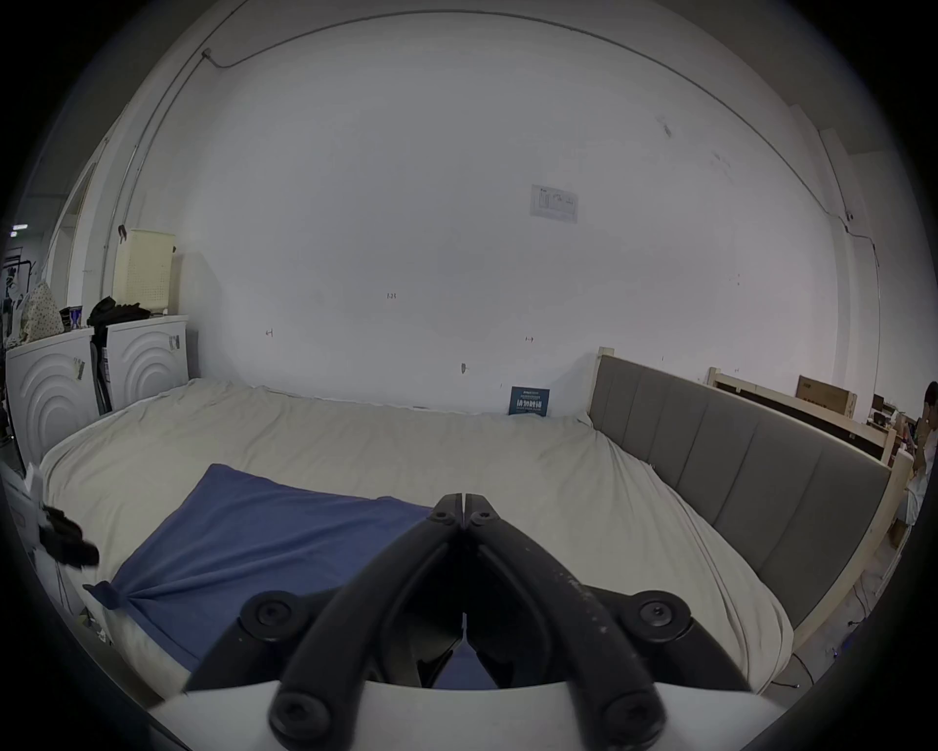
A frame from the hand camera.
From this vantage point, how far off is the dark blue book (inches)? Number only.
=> 49.0
